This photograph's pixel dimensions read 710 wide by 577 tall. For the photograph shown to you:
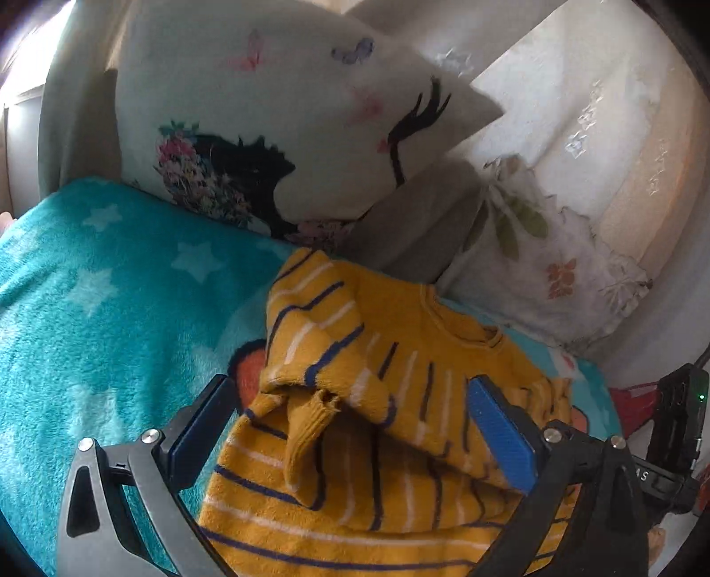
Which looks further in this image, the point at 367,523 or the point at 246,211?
the point at 246,211

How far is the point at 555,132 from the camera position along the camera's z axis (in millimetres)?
230

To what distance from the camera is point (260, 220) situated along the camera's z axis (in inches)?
10.74

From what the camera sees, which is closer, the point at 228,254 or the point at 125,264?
the point at 125,264

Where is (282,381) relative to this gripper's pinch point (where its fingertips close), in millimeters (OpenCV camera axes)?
(-35, 8, 1)

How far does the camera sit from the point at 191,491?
0.11 metres

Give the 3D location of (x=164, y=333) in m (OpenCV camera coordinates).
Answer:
(-0.141, 0.028, 0.170)

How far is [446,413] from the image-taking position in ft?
0.65

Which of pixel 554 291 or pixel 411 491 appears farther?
pixel 554 291

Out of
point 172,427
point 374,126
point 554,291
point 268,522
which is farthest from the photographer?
point 554,291

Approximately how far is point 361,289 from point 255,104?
20.2cm

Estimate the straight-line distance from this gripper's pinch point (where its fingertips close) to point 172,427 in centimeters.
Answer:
8.6

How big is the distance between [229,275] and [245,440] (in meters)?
0.15

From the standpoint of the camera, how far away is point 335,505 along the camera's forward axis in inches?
4.99

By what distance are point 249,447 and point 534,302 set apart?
0.41 metres

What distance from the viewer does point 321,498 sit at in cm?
12.6

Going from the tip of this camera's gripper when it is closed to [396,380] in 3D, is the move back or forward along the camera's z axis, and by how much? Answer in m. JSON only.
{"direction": "forward", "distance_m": 0.083}

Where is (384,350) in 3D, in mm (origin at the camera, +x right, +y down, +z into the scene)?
(30, 48, 238)

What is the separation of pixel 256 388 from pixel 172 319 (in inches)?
3.43

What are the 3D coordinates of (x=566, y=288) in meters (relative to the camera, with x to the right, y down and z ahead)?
(0.331, -0.012, 0.323)

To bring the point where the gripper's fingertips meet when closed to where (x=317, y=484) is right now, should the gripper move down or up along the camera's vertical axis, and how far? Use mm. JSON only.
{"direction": "down", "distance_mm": 75}

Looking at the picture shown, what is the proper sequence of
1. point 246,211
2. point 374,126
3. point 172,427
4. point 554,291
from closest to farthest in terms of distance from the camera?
point 172,427 < point 374,126 < point 246,211 < point 554,291

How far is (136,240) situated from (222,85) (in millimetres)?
175

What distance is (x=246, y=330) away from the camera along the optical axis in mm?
208

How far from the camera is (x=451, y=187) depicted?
31.2 cm

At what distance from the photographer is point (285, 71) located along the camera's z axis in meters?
0.14

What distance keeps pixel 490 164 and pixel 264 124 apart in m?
0.24
